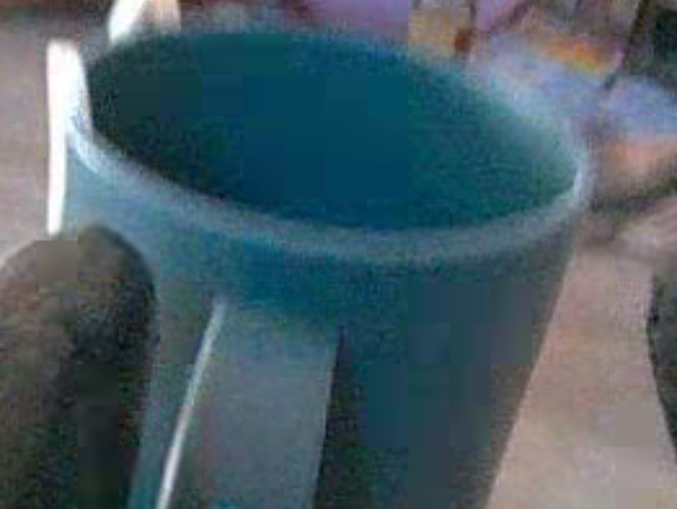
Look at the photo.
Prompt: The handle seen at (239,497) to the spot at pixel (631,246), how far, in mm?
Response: 232 millimetres

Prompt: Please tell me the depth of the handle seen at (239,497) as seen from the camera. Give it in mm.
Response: 104 millimetres

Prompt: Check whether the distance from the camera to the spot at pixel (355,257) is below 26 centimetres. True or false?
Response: True

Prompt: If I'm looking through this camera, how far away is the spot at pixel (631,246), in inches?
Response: 12 inches

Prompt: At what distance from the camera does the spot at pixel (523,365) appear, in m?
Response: 0.15 metres

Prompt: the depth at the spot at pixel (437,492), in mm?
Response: 144 millimetres

